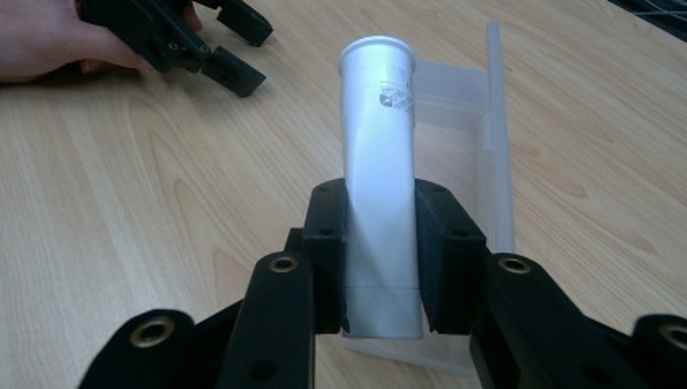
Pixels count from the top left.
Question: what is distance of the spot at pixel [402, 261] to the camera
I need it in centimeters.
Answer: Around 9 cm.

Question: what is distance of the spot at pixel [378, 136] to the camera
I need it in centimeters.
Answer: Around 11 cm.

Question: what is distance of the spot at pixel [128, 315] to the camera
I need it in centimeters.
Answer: Around 18 cm.

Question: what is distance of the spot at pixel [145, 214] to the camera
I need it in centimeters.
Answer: Around 21 cm.

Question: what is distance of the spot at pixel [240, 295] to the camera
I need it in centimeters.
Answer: Around 19 cm.

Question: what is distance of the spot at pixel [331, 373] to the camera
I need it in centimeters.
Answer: Around 17 cm.

